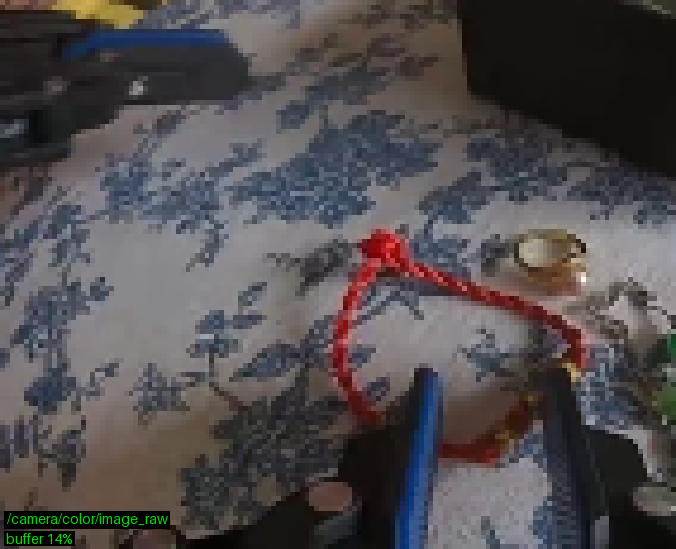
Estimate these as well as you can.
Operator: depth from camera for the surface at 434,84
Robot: 22.0 cm from the camera.
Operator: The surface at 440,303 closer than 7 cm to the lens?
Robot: no
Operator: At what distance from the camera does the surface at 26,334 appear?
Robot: The depth is 19.8 cm.
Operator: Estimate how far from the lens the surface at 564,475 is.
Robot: The depth is 8.6 cm.
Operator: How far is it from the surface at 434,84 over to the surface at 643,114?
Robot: roughly 9.2 cm
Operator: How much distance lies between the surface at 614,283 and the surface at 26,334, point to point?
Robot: 20.3 cm or so.
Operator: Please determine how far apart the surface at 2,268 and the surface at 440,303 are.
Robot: It's about 19.4 cm.
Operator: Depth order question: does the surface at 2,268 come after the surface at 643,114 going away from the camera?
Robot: yes
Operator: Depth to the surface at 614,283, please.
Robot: Its depth is about 14.4 cm.
